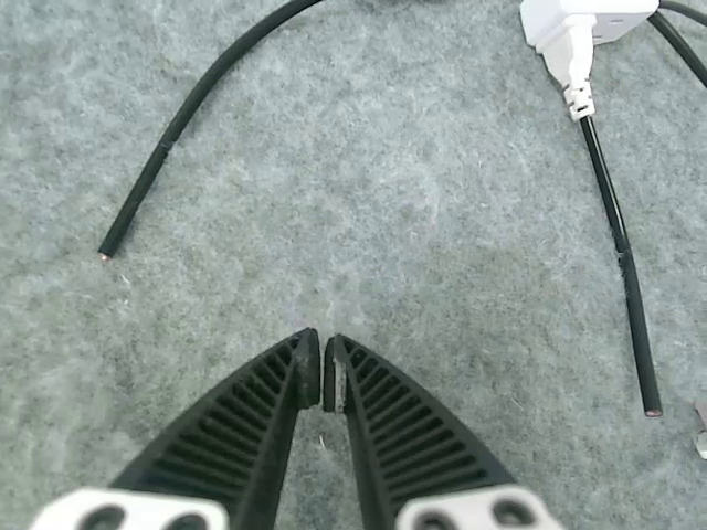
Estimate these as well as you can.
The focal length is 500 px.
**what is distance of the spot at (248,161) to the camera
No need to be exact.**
I'd say 6 inches.

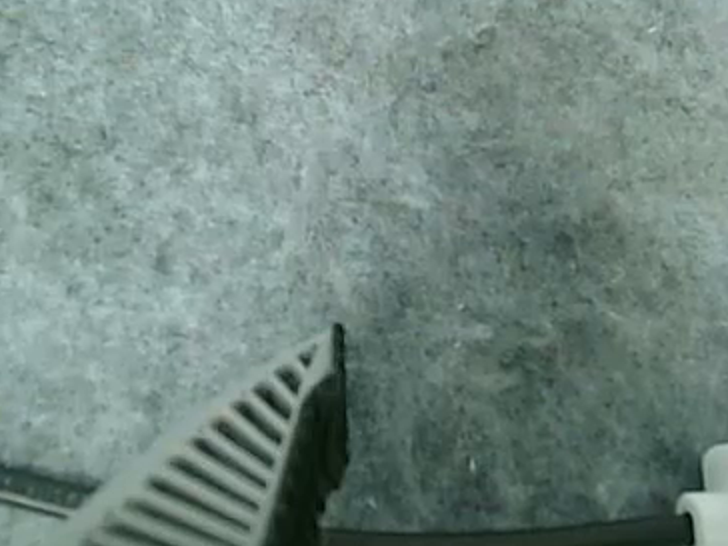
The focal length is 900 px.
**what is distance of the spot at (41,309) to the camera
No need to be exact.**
I'd say 6 inches.

